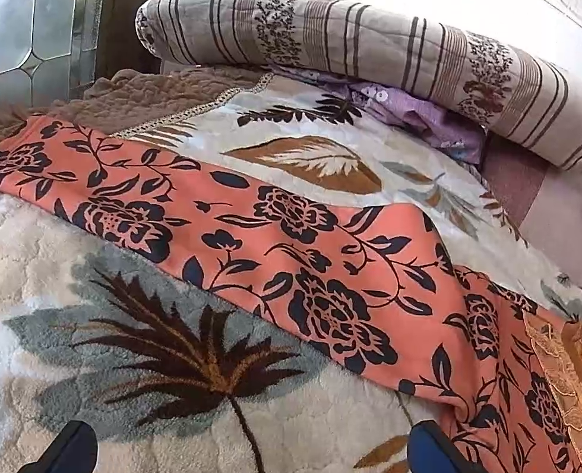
**What depth would a depth sensor at the camera report for the spot at column 105, row 20?**
The camera sees the spot at column 105, row 20 at a depth of 26.8 in.

**Depth check: is the spot at column 263, row 185 in front of the spot at column 179, row 114 from the camera's point of view? Reply YES or NO.**
YES

**What's the difference between how far the spot at column 88, row 53 is and how far the spot at column 228, row 119 is from the camera?**
The front-to-back separation from the spot at column 228, row 119 back to the spot at column 88, row 53 is 10.9 in.

